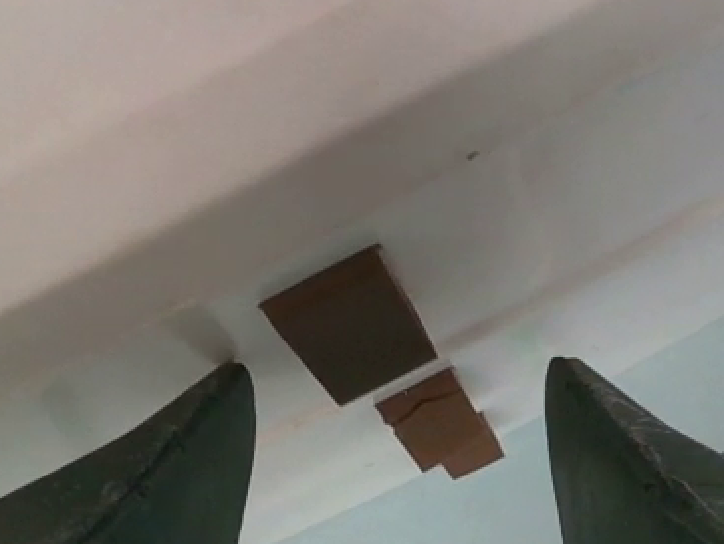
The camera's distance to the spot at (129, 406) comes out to 14 cm.
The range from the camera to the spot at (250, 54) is 11 cm.
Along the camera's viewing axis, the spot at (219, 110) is 11 cm out.
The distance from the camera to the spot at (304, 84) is 10 cm.
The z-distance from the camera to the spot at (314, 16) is 11 cm.
